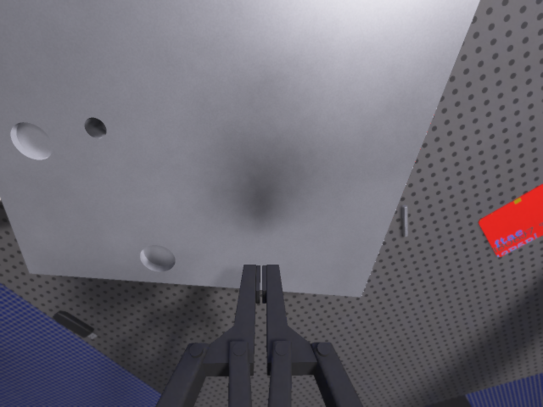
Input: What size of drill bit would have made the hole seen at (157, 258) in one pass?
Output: Around 20 mm
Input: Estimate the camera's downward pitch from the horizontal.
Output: Around 61°
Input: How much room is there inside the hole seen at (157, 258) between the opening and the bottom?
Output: Around 5 mm
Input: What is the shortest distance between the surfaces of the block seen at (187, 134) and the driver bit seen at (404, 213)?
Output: Around 44 mm
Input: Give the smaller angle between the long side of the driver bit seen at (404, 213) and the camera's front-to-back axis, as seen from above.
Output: Around 11°
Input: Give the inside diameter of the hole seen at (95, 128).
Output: Around 10 mm
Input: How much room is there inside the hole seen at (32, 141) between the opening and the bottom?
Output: Around 3 mm
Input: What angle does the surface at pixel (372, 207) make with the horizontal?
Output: Around 0°
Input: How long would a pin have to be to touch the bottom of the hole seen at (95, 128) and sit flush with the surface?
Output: Around 12 mm
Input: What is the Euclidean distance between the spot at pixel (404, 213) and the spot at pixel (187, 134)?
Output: Around 182 mm
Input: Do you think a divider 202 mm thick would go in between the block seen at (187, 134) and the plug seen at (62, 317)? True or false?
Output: False
